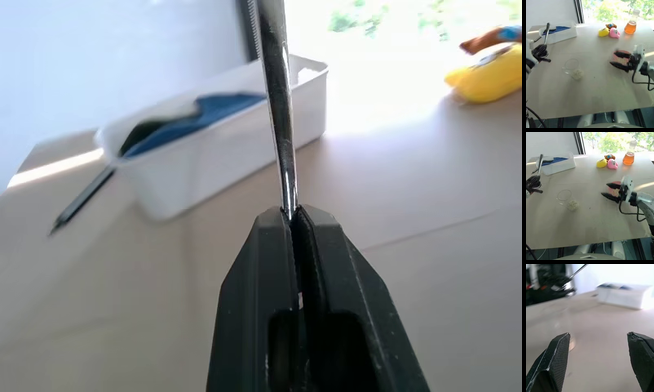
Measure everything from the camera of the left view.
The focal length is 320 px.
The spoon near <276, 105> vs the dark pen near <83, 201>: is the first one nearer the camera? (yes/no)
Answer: yes
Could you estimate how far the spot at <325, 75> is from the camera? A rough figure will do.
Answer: 0.38 metres
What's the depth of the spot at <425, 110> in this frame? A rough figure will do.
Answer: 0.44 metres
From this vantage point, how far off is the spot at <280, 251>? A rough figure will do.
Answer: 0.07 metres
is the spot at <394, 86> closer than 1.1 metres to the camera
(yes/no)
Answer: yes
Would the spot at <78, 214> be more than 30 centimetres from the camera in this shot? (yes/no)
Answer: yes
